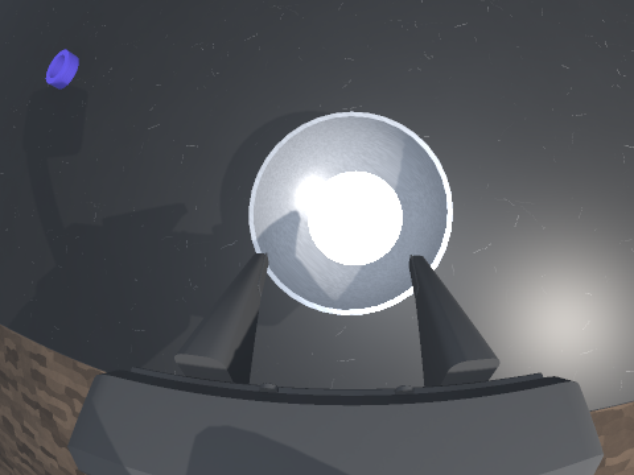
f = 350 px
how far away is the bowl at (349, 211) from the camera in this shot
I need it in centimetres. Reply in plain English.
Answer: Depth: 23.1cm.
What's the z-distance of pixel (50, 9) from the camera, in centimetres? Reply in plain English.
Answer: That's 36.7cm.
I wonder if pixel (143, 176) is further away from the camera than pixel (378, 126).
Answer: Yes
Looking at this photo, what's the depth of pixel (617, 272), in centimetres? Reply in plain English.
Answer: Around 18.7cm.
Distance from camera to pixel (332, 198) minus distance to pixel (445, 214): what is it, in centimetres? Reply in plain English.
Answer: That's about 5.1cm.
how far away is pixel (126, 3) from the camera in this shot
I need it in centimetres. Reply in plain English.
Answer: 31.3cm, roughly.
Give me the direct distance from pixel (50, 9) to the bowl at (349, 211). I need it in centimetres. Reply in plain English.
Answer: My estimate is 60.5cm.
